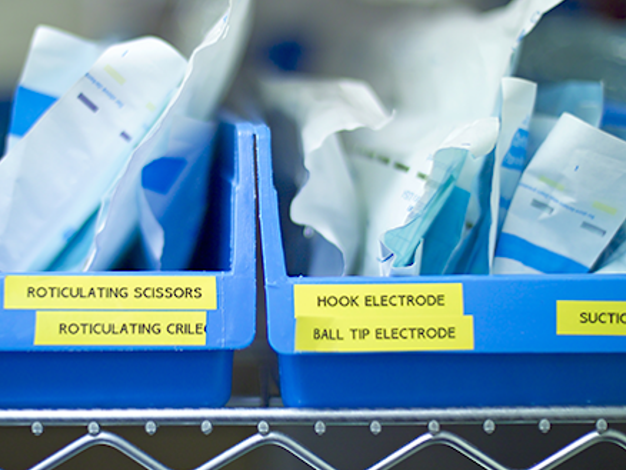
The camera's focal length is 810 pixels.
Let me know the length of the yellow label at (x=110, y=292). Reply in plain English. It's 7.3 centimeters long.
Which has the lower depth value, the white paper package at (x=423, y=119) or the blue storage bin at (x=496, y=320)? Reply in plain English. It's the blue storage bin.
